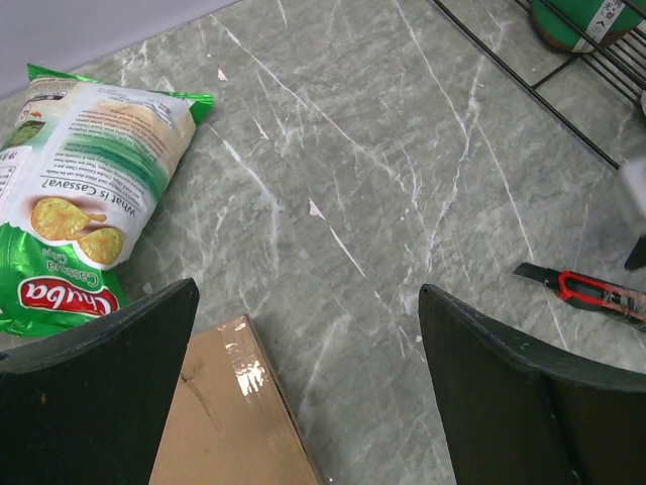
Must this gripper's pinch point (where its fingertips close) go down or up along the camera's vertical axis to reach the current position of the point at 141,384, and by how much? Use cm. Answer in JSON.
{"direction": "down", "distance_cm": 2.0}

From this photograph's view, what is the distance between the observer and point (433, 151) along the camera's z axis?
0.438 meters

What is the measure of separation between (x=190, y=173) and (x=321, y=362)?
0.761 ft

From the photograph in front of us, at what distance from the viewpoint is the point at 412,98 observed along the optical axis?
45.9cm

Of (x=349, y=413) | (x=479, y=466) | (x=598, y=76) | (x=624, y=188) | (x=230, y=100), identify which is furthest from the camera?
(x=598, y=76)

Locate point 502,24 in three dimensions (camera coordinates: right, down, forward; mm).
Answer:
(234, -285, 507)

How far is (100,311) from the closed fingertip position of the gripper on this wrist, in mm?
213

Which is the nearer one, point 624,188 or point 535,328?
point 624,188

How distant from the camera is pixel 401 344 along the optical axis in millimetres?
368

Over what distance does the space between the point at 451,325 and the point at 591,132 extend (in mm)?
475

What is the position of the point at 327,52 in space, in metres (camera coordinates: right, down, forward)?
(0.007, -0.232, 0.473)

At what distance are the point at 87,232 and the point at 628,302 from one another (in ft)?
1.559

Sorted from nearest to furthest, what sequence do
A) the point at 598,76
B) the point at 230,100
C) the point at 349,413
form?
1. the point at 349,413
2. the point at 230,100
3. the point at 598,76

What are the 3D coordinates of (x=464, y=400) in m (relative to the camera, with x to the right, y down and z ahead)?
(0.037, 0.040, 0.102)

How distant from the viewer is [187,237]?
387 millimetres

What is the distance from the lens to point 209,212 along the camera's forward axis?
1.302 ft

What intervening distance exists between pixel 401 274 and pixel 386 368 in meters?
0.091

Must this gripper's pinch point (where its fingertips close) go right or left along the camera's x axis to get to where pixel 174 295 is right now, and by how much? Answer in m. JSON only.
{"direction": "left", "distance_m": 0.042}

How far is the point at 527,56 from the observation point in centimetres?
49.2

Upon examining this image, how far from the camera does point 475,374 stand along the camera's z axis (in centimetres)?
9.5

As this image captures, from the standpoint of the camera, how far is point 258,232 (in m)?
0.394

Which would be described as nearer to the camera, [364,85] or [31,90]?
[31,90]

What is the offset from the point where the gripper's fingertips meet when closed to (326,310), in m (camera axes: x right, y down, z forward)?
(0.010, 0.044, 0.224)

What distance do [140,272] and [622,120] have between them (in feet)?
1.866

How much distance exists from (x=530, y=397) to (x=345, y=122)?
0.407m

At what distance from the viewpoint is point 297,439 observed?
0.922 ft

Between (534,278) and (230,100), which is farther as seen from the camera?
(230,100)
